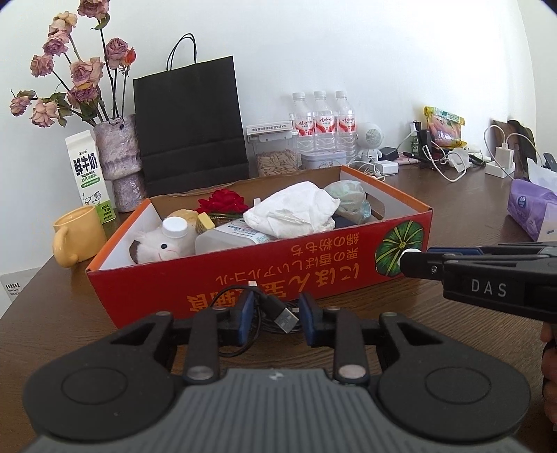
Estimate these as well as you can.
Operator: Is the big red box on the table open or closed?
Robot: Open at the top
Operator: which is deeper the point seen at (x=157, y=246) or the spot at (x=211, y=21)
Robot: The spot at (x=211, y=21)
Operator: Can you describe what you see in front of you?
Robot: A dark wooden table holds an open red box filled with assorted items, with a yellowish mug, a vase of pink flowers, a black bag and clear bottles around it, and black gripper parts in the foreground.
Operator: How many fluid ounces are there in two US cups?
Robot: Two US cups hold 16 fluid ounces.
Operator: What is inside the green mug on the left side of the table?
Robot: The mug there is yellowish, not green.
Operator: If you measured straight from the crumpled white cloth seen at (x=296, y=213) to the red cardboard box seen at (x=313, y=275) with a ruler, what would you get?
Robot: 8.6 cm
Operator: How far back from the point seen at (x=223, y=202) is the yellow mug seen at (x=78, y=235) along the optical axis?
Robot: 5.8 cm
Operator: dist the yellow mug seen at (x=78, y=235) to the point seen at (x=157, y=246)?
Robot: 22.5 cm
